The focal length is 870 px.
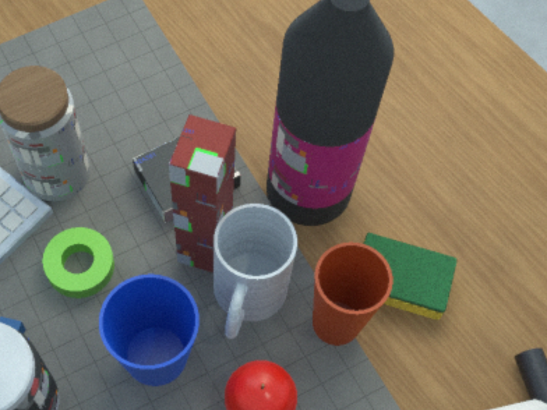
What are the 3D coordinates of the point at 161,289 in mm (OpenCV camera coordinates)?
(-99, 74, 758)

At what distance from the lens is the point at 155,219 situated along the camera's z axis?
876mm

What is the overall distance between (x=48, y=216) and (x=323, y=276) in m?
0.290

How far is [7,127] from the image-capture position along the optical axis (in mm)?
767

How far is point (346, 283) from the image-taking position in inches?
31.90

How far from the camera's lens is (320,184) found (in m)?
0.806

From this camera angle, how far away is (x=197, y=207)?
0.735 metres

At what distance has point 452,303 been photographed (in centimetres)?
85.7

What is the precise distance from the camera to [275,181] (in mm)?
845

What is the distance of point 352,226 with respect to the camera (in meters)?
0.888

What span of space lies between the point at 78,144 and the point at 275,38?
282mm

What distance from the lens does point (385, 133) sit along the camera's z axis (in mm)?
941

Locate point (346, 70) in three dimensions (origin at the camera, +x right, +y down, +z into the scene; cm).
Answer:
(5.5, -10.1, 66.6)

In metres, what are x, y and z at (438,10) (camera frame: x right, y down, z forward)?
(0.188, -0.222, 1.021)
